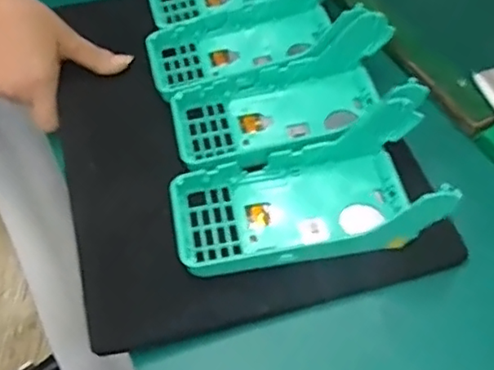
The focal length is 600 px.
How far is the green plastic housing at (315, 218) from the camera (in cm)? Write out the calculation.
Endpoints: (174, 228), (460, 191)
True span ≈ 19.0 cm
Span in pixels = √((460 − 174)² + (228 − 191)²) = 288 px
Depth = focal length × true span / span in pixels = 600 × 19.0 / 288 = 39.6 cm
